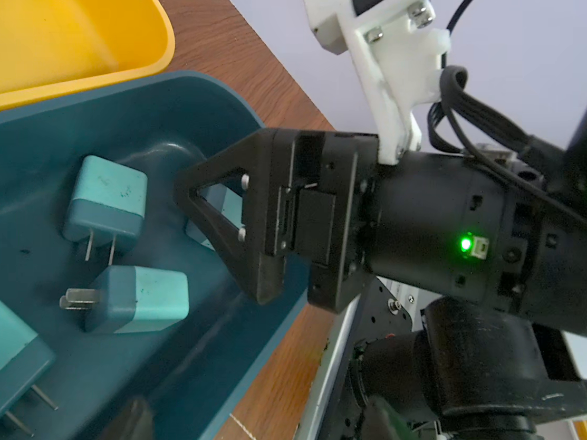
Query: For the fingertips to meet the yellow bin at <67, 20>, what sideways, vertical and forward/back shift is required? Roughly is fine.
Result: 14 cm to the left; 8 cm up; 25 cm forward
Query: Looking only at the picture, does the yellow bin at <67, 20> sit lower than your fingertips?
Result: no
